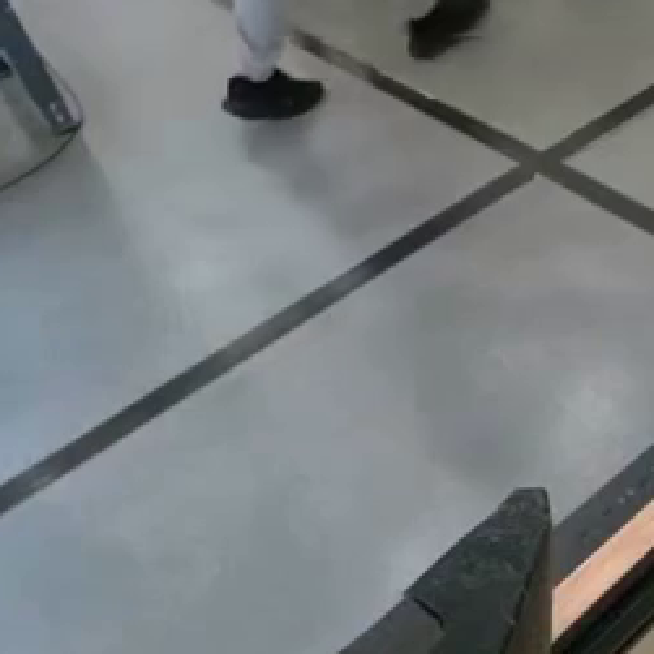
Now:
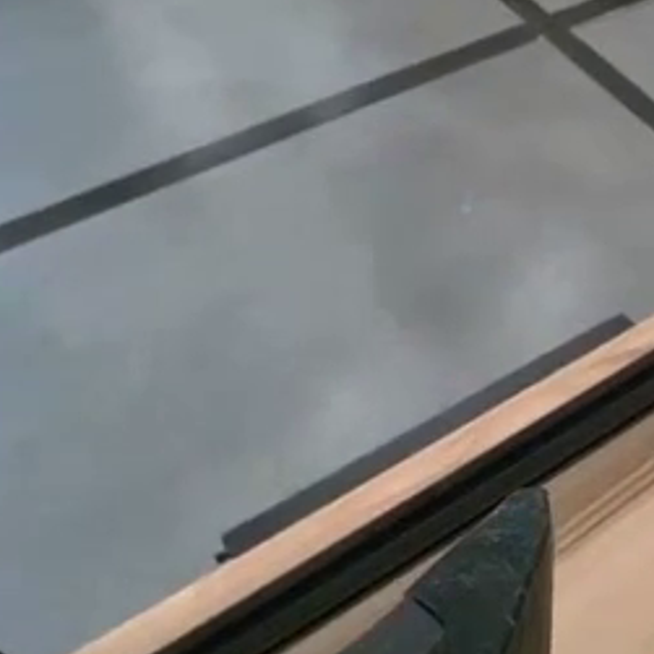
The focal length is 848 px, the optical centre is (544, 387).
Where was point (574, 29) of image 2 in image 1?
[566, 161]
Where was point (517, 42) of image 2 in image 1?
[515, 184]
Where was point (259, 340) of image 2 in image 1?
[318, 515]
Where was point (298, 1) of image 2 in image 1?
[306, 188]
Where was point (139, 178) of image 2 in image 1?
[183, 380]
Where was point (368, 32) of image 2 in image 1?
[375, 203]
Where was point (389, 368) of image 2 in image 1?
[448, 520]
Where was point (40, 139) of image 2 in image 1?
[88, 360]
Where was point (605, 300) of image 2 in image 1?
out of view
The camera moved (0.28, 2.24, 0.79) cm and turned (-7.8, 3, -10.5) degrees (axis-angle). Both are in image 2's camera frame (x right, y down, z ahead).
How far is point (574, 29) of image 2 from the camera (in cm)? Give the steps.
Same point in image 1: (566, 161)
Lens distortion: small
With the camera's turn undone = (566, 161) rotated by (7.8, -3, 10.5) degrees = (575, 37)
Shift in y = 37 − 29 = 8 px, too small to triangulate
Estimated depth ≈ 207.7 cm
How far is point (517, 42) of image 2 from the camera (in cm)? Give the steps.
Same point in image 1: (515, 184)
Lens distortion: small
With the camera's turn undone = (515, 184) rotated by (7.8, -3, 10.5) degrees = (519, 51)
Shift in y = 51 − 42 = 9 px, too small to triangulate
Estimated depth ≈ 203.0 cm
